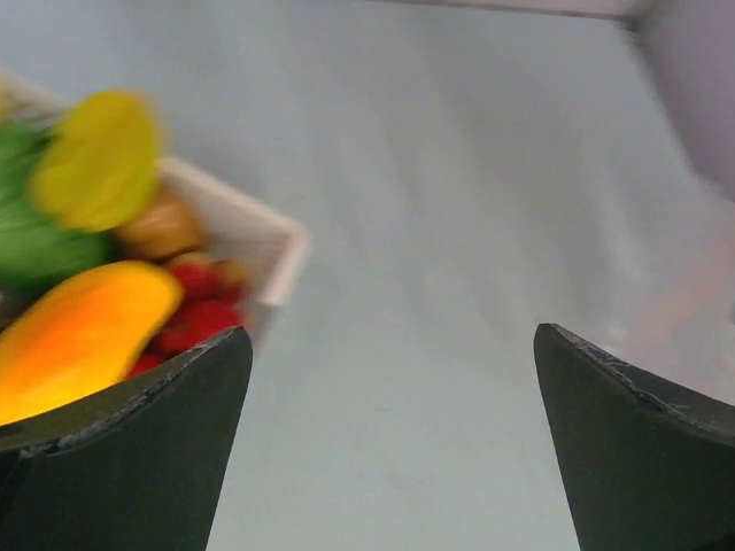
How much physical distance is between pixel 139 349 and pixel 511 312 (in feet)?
1.154

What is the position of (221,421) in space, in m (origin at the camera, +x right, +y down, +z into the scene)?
(-0.037, 0.037, 0.128)

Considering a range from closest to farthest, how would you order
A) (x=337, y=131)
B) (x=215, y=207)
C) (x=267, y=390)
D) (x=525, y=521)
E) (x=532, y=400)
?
(x=215, y=207)
(x=267, y=390)
(x=525, y=521)
(x=532, y=400)
(x=337, y=131)

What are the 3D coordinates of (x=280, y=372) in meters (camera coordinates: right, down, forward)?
(-0.072, 0.081, 0.418)

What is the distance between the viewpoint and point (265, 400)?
0.406m

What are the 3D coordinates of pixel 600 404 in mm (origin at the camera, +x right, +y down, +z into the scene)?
(49, 27, 100)

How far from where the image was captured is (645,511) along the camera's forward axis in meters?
0.082

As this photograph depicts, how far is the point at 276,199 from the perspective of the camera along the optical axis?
0.470m

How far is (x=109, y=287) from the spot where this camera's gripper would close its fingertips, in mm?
213

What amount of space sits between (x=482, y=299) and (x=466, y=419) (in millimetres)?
123

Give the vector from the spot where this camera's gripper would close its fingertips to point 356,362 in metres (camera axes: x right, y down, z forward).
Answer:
(-0.016, 0.058, 0.292)

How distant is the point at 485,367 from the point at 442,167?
0.224 metres

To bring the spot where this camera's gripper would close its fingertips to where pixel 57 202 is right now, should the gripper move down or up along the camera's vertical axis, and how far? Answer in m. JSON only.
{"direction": "up", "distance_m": 0.061}

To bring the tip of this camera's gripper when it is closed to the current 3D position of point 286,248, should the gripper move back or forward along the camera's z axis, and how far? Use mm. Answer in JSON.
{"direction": "forward", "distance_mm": 224}

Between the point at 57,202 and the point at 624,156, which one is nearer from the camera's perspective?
the point at 57,202

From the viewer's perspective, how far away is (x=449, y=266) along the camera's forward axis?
0.505 m

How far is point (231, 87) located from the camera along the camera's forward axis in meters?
0.496

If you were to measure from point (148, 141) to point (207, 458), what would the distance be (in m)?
0.265

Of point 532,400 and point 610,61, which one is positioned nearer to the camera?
point 532,400

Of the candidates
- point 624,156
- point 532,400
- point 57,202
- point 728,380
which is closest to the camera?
point 57,202

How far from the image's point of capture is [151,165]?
330 millimetres

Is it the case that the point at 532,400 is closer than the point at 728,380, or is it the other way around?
the point at 532,400

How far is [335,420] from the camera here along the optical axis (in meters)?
0.418

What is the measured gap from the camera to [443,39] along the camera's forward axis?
61.5 cm

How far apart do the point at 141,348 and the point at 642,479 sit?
1.019ft

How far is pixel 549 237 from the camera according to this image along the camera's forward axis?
1.841ft

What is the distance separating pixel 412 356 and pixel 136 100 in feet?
0.984
